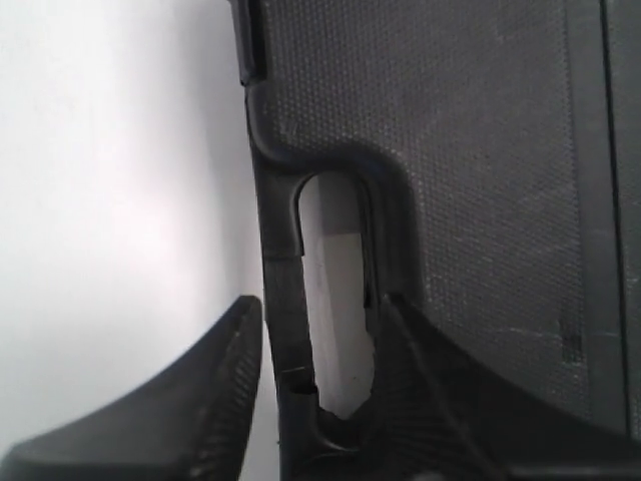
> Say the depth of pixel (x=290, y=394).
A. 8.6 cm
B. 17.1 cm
B
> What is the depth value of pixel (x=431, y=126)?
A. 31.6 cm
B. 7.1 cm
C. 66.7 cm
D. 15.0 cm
D
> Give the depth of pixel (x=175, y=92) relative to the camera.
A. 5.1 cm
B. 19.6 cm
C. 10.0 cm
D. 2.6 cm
B
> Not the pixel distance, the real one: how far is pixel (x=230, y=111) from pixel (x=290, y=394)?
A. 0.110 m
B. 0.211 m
A
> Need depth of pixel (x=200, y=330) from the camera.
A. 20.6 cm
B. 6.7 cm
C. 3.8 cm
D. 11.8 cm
A
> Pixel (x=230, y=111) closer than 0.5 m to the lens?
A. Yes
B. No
A
